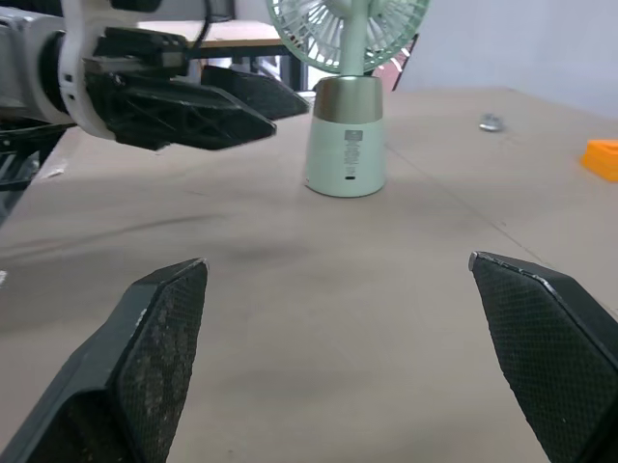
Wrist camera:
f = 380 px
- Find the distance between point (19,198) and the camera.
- The camera depth at point (19,198) is 13.4 inches.
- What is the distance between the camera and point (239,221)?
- The z-distance from the camera to point (239,221) is 12.2 inches.
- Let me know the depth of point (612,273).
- The camera is separated from point (612,273) by 10.3 inches.
